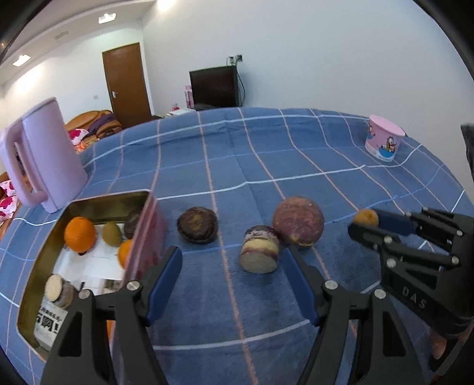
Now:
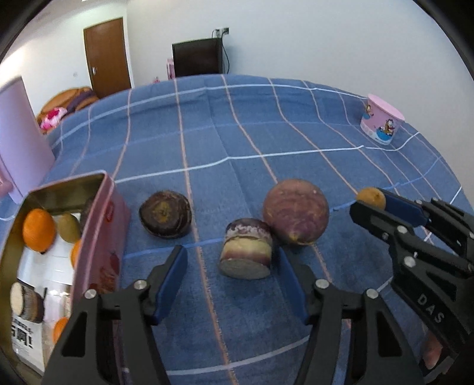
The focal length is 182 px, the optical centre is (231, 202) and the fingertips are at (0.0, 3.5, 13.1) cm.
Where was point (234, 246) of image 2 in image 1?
[250, 244]
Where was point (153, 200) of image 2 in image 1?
[188, 213]
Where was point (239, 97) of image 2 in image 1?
[255, 129]
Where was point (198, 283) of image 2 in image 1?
[221, 276]
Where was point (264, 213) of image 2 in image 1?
[273, 223]
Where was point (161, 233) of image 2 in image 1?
[194, 238]
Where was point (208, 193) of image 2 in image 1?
[230, 210]
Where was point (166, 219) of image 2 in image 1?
[199, 227]
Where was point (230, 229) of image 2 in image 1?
[247, 234]
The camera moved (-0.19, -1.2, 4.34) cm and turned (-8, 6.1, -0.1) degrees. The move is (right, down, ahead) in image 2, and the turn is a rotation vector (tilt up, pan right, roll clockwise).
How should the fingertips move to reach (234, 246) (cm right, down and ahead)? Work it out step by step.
In image 1: (250, 244)
Lens distortion: small
Corrected for the turn = (250, 244) rotated by (8, -6.1, 0.1) degrees = (230, 218)
Shift in y = 218 - 246 = -28 px
Pixels from centre = 218 - 202 = 16 px
Depth = (focal length · move down - pixels from centre · move ahead) / shift = (182 · (-1.2) - 16 · 4.34) / (-28) = (-218.4 - 69.44) / (-28) = -287.84 / (-28) = 10.3 cm
Right of the camera = (x - centre x) · depth / focal length = (234 - 231) · 10.3 / 182 = 0.2 cm
Down from the camera = (y - centre y) · depth / focal length = (246 - 202) · 10.3 / 182 = 2.5 cm
Offset = (right, down, depth) - fingertips = (0.2, 2.5, 10.3) - (0.0, 3.5, 13.1) = (0.2, -1.0, -2.8) cm
Between the fingers? maybe
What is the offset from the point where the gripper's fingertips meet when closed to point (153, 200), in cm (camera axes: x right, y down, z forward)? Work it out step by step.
In image 1: (188, 213)
Lens distortion: too large to triangulate
Estimated depth ≈ 12.9 cm
Right of the camera ≈ -6.0 cm
Down from the camera ≈ -0.2 cm
Offset = (right, down, depth) - fingertips = (-6.0, -0.2, 12.9) - (0.0, 3.5, 13.1) = (-6.0, -3.7, -0.2) cm
Between the fingers? no
